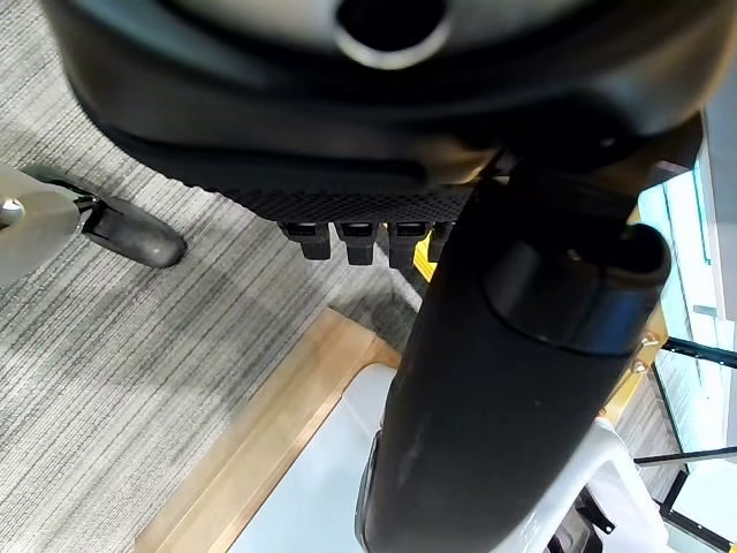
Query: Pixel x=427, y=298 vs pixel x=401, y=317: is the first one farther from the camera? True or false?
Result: false
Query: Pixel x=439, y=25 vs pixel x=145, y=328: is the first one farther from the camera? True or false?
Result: false
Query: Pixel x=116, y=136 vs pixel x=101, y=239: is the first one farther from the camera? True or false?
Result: false
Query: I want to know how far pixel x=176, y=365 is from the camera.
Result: around 55.6 cm
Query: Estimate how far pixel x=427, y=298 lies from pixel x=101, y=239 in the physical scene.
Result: around 52.9 cm
